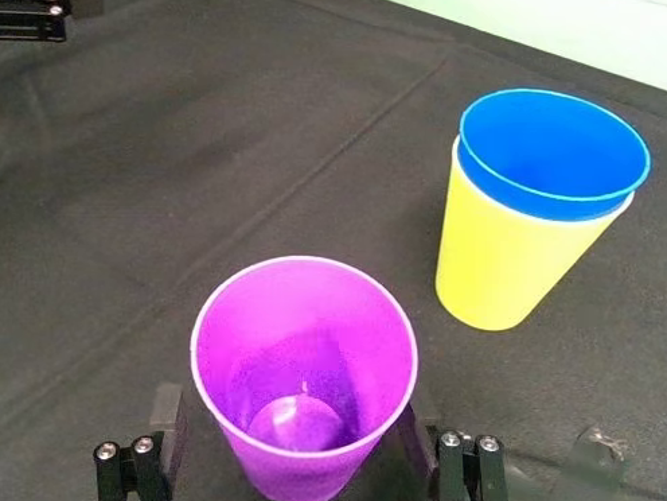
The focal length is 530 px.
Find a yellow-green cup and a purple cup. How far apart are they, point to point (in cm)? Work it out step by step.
Yellow-green cup: at (502, 267), depth ≈ 20.5 cm
Purple cup: at (305, 383), depth ≈ 21.6 cm
Difference across the image ≈ 8.9 cm
Depth difference = 21.6 − 20.5 = 1.1 cm
Distance = √(difference across the image² + depth difference²) = √(8.9² + 1.1²) = 9.0 cm
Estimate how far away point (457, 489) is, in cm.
13.9
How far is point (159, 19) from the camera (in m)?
0.467
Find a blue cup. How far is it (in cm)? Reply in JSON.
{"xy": [552, 154], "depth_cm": 21.9}
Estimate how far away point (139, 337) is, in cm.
24.9
